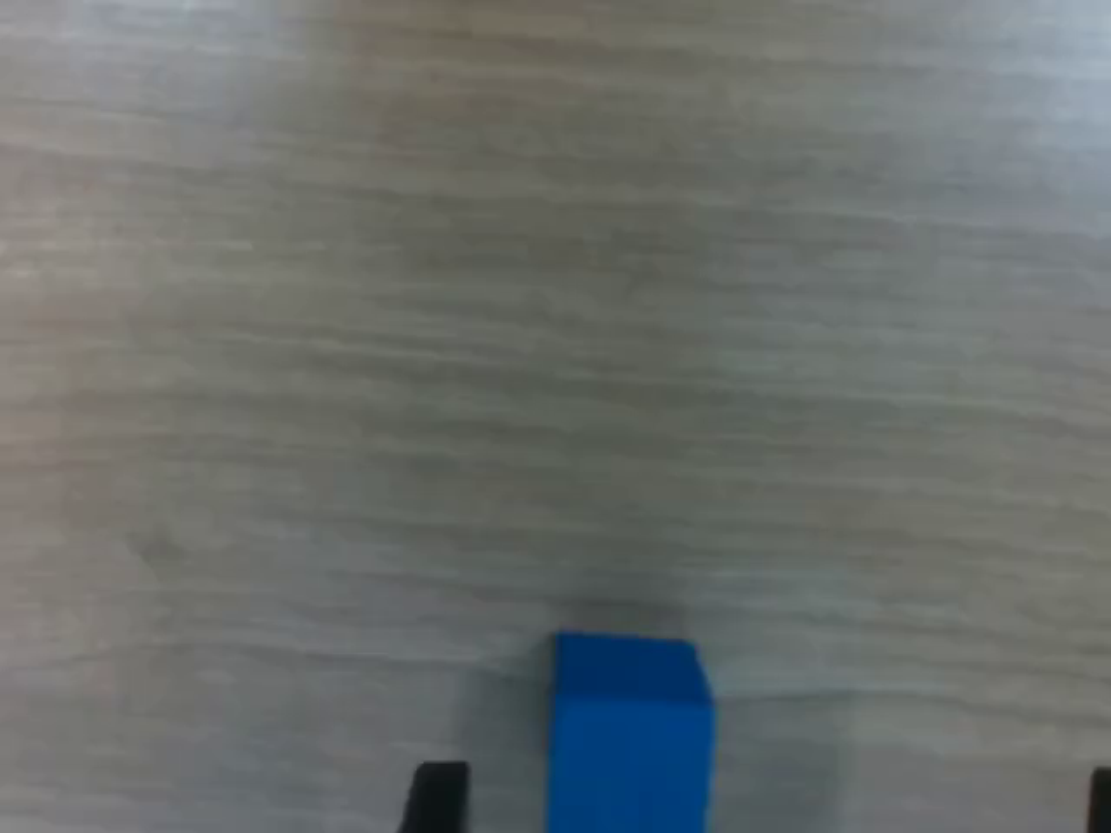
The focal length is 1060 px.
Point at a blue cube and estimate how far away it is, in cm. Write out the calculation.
Location: (629, 736)
Opposite edges: (548, 731), (713, 737)
Apparent size = √((713 − 548)² + (737 − 731)²) = 165 px
Actual size ≈ 2.5 cm
Distance from the camera = focal length × actual size ÷ apparent size = 1060 × 2.5 ÷ 165 = 16.1 cm
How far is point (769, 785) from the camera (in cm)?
19.4
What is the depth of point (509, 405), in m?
0.179
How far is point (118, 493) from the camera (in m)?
0.183
